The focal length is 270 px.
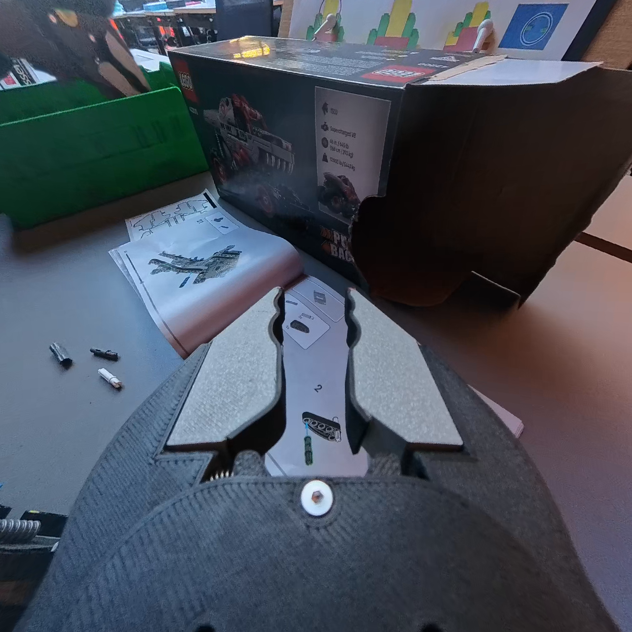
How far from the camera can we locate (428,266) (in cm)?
24.2

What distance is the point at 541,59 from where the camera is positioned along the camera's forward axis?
187mm

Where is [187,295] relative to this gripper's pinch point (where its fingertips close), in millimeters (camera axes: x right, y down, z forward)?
(-101, -2, 57)

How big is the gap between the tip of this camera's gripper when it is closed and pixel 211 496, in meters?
0.115

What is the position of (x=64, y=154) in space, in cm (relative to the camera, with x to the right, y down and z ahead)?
(-28.7, -18.4, 30.2)

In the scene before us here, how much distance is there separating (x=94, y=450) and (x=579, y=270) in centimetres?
40.0

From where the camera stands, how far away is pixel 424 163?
21.3cm

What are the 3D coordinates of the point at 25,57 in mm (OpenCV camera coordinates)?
(-360, -321, 329)

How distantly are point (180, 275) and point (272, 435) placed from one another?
0.212m

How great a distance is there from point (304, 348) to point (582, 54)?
0.271 m

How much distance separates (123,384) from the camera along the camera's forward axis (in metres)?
0.195

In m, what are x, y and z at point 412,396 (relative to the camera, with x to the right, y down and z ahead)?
(0.027, 0.023, 0.075)

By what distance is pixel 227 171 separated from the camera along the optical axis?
296mm

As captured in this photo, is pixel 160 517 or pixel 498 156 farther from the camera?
pixel 498 156

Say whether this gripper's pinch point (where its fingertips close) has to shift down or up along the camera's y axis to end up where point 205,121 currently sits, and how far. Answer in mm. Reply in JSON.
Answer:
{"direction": "up", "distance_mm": 181}

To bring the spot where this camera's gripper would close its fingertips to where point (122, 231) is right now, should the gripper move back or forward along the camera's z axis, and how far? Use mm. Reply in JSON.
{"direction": "forward", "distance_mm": 168}

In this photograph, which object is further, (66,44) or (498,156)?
(66,44)

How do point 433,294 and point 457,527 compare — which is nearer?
point 457,527

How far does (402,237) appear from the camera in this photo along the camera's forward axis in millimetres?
264

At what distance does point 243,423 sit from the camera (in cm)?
6.7

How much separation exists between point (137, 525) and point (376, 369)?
67 mm

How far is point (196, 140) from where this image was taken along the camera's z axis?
377 mm

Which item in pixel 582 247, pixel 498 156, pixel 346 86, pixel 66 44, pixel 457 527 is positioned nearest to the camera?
pixel 457 527

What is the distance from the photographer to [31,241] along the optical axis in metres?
0.320

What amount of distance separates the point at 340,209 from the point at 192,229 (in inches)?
7.86

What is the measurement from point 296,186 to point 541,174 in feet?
0.549

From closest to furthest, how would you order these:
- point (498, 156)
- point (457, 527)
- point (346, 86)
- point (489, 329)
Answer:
point (457, 527), point (346, 86), point (498, 156), point (489, 329)
